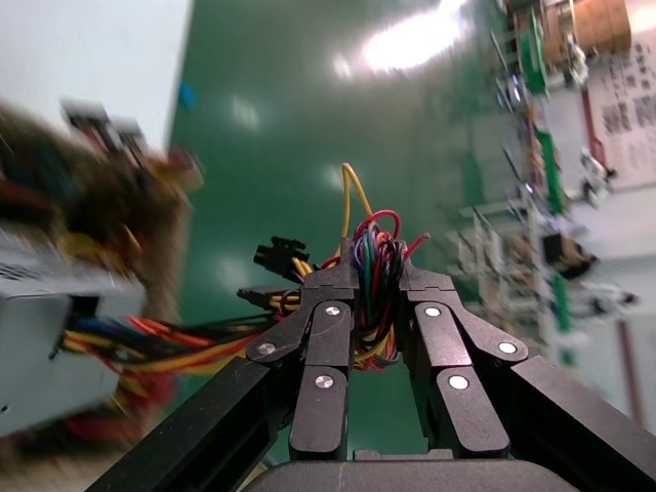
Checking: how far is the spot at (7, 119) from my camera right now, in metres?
0.336 m
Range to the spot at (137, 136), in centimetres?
41.1 cm
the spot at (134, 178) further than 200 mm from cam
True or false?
true
